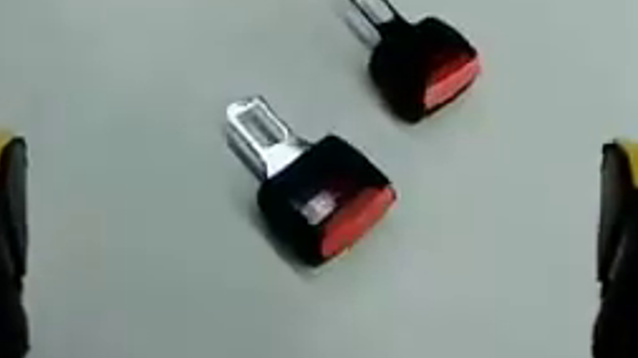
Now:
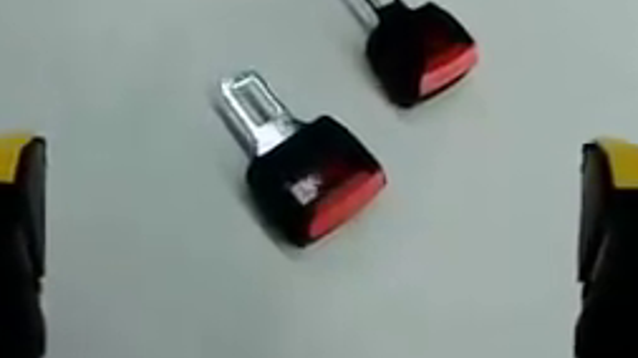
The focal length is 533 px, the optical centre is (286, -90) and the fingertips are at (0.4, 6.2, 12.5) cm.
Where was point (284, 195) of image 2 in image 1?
[294, 215]
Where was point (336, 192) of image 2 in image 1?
[346, 210]
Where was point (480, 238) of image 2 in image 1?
[495, 245]
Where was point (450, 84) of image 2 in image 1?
[454, 96]
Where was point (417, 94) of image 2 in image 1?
[422, 108]
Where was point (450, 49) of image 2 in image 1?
[453, 61]
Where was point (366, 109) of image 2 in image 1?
[372, 126]
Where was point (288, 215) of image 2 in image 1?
[300, 235]
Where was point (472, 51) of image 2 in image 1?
[475, 62]
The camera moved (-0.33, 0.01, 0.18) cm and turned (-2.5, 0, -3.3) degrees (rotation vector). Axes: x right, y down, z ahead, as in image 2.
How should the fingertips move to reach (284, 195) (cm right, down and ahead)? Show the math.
In image 1: (294, 215)
Lens distortion: too large to triangulate
Depth by eye ≈ 20.0 cm
Right of the camera ≈ -0.1 cm
Down from the camera ≈ 11.9 cm
Offset = (right, down, depth) − fingertips = (-0.1, 11.9, 20.0) − (0.4, 6.2, 12.5) = (-0.5, 5.7, 7.5) cm
Between the fingers? no
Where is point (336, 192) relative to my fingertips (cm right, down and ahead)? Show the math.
In image 1: (346, 210)
Lens distortion: too large to triangulate
Depth by eye ≈ 20.1 cm
Right of the camera ≈ 2.1 cm
Down from the camera ≈ 11.9 cm
Offset = (right, down, depth) − fingertips = (2.1, 11.9, 20.1) − (0.4, 6.2, 12.5) = (1.7, 5.7, 7.6) cm
Between the fingers? no
